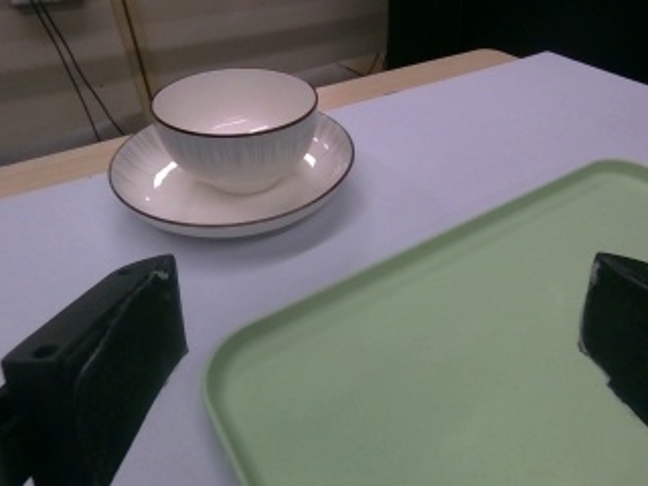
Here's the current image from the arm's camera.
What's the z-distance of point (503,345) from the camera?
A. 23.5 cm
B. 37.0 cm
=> A. 23.5 cm
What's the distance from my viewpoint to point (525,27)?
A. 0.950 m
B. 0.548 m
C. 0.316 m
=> A. 0.950 m
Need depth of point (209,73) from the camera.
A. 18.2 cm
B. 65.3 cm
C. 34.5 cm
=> C. 34.5 cm
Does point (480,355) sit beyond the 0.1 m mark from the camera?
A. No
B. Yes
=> B. Yes
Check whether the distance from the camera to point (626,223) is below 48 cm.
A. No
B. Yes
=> B. Yes
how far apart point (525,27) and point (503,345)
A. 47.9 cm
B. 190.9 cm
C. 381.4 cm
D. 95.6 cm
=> D. 95.6 cm
